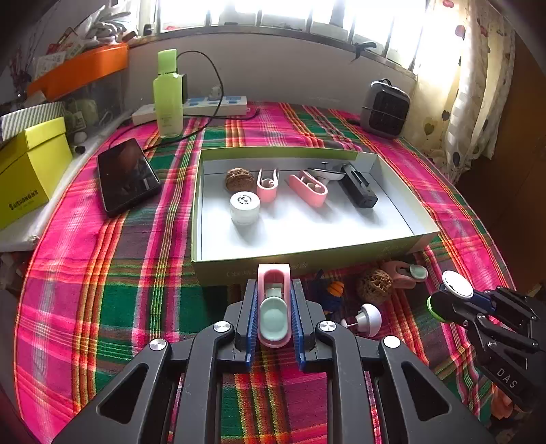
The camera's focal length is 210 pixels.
Which side of the pink clip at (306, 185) is the black phone on, right or left?

Left.

If you sort the pink clip and the black phone by negative x ascending, which is at index 0, the pink clip or the black phone?

The pink clip.

